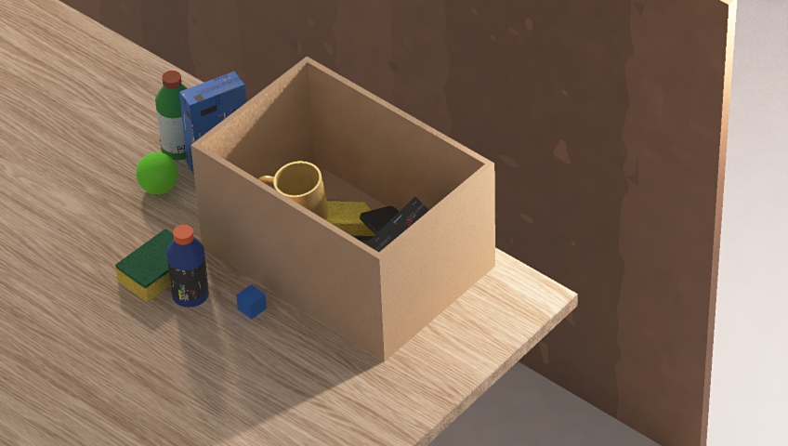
Input: Range to the bottle at <187, 268> in m? Answer in JSON.
Output: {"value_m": 4.44}
Input: Point <179, 145> is how far from the camera in m? Answer in JSON.
Output: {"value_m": 4.71}
Input: What's the distance to the ball at <157, 173> from the camera position in m? Answer in JSON.
Output: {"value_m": 4.63}
Input: Estimate depth: point <150, 161>. In m, please. Answer in JSON.
Output: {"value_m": 4.64}
Input: Taking depth into account, what's the distance between the ball at <157, 173> and the bottle at <187, 268> in m? Answer in JSON.
Output: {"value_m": 0.25}
Input: How much is the distance from the sponge at <147, 268> to the cube at <251, 301> in m? Answer in JSON.
Output: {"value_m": 0.18}
Input: dist point <349, 165> to point <216, 85> in m? Answer in JSON.
Output: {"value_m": 0.25}
